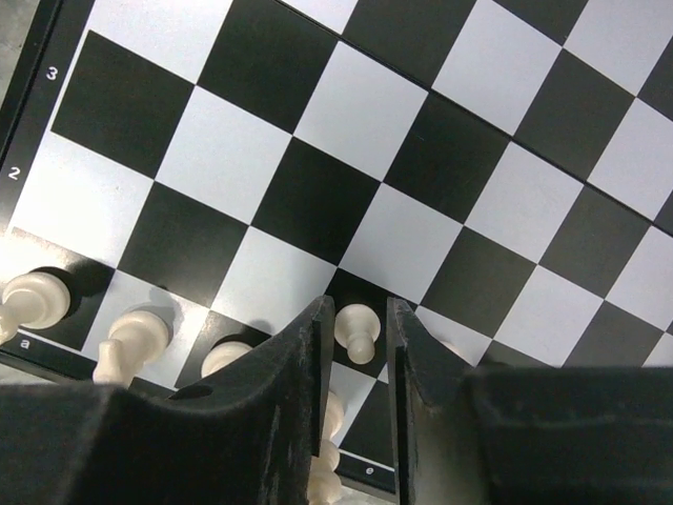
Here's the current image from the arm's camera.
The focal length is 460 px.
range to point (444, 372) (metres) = 0.085
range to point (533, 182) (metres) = 0.150
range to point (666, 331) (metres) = 0.166
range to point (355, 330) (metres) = 0.151
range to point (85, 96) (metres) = 0.140
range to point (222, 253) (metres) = 0.152
